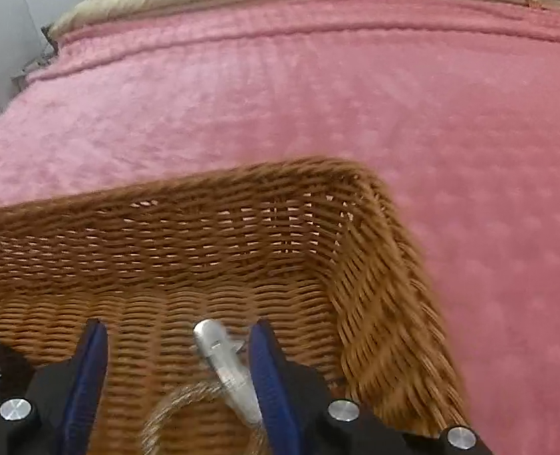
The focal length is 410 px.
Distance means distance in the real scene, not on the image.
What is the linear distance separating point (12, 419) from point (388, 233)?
151 millimetres

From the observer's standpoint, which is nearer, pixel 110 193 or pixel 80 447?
pixel 80 447

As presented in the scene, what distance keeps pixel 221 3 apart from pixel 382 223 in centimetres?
91.2

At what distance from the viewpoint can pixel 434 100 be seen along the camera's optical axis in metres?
0.438

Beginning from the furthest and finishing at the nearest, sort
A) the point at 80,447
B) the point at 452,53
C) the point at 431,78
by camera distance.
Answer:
the point at 452,53, the point at 431,78, the point at 80,447

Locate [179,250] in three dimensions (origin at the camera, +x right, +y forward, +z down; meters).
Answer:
(-0.057, 0.226, 0.013)

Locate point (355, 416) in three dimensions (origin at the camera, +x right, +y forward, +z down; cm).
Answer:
(1.9, 8.3, 4.1)

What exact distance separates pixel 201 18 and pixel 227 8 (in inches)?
3.27

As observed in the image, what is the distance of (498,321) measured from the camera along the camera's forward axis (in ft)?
0.673

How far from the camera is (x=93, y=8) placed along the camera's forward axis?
878 millimetres

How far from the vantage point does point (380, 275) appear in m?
0.172

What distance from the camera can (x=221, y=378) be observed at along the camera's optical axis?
0.168 meters

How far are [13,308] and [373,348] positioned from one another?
8.55 inches

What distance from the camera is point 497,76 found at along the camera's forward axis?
502 millimetres

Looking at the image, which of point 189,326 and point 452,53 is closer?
point 189,326

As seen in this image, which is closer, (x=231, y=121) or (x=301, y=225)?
(x=301, y=225)

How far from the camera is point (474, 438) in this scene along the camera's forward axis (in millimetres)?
76

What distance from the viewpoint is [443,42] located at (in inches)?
25.32

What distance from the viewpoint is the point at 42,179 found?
377mm

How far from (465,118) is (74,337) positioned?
16.21 inches

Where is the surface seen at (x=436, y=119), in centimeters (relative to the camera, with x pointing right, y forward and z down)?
(16.9, 39.9, -11.0)

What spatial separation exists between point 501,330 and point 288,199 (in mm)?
142

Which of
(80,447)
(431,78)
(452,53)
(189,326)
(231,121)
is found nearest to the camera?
(80,447)
